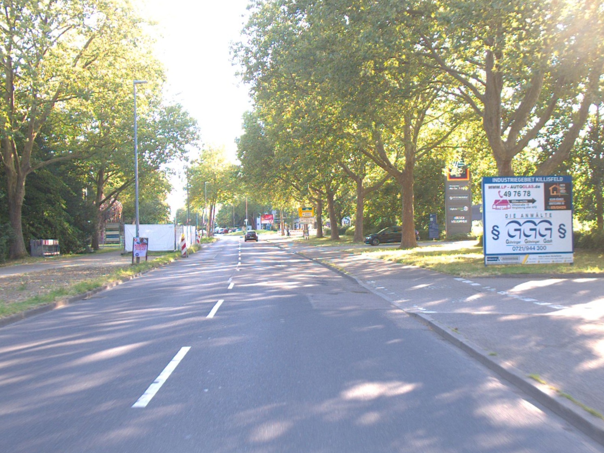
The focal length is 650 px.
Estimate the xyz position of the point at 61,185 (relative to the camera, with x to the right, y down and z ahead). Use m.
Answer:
(-16.14, -2.63, 43.89)

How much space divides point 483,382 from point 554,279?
39.9ft

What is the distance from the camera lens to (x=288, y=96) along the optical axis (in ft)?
131

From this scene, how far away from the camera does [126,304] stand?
15.3m

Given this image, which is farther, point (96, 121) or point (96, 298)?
point (96, 121)

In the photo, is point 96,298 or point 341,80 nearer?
point 96,298

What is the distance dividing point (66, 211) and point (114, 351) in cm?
3863

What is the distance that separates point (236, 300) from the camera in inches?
596

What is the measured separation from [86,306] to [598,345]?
11.3 metres

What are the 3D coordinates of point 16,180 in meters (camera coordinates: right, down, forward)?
(-16.82, -2.59, 38.69)

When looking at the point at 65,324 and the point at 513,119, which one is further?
the point at 513,119

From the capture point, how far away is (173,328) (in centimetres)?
1063

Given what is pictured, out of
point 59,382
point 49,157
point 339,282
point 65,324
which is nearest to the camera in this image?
point 59,382

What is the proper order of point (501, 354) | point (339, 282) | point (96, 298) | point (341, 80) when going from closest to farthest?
point (501, 354), point (96, 298), point (339, 282), point (341, 80)

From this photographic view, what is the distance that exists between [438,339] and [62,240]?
39.0 meters

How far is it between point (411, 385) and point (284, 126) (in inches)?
1321

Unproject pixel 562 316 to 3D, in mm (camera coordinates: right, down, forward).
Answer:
(4267, 1402, 10614)

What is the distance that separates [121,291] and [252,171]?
58.6m

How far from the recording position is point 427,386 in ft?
21.7

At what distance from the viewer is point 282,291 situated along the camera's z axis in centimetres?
1739

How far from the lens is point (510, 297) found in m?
14.6

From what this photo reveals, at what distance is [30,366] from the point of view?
797 centimetres

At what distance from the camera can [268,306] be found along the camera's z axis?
1364 cm
